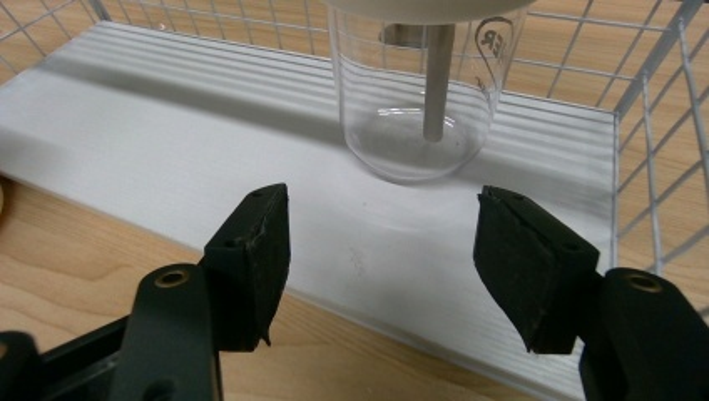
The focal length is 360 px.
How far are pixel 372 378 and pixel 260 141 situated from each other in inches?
5.24

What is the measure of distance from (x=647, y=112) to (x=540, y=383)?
0.126 meters

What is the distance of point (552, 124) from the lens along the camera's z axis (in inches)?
7.64

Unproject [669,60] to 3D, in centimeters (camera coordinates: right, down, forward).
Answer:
(21.5, -9.6, 24.5)

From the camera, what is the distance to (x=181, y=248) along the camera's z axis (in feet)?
0.558

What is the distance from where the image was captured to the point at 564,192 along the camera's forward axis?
16.7cm

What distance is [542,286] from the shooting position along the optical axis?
0.075 meters

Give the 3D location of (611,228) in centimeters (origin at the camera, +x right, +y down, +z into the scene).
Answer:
(11.2, 1.1, 15.6)

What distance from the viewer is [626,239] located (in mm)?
168

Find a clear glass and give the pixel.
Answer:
[415,101]

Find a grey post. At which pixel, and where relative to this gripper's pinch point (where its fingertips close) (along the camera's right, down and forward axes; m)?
[435,79], offset (0.021, -0.052, 0.017)

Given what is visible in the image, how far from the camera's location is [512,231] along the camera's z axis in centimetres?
8.6

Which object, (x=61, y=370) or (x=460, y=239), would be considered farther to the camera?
(x=460, y=239)

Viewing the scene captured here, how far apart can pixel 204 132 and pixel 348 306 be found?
135 millimetres

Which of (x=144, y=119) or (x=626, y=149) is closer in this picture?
(x=626, y=149)

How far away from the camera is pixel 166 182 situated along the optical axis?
0.189 m

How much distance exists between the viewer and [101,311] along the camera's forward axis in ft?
0.550

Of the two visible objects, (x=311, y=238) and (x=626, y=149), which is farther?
(x=626, y=149)

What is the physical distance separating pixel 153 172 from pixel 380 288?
138 mm
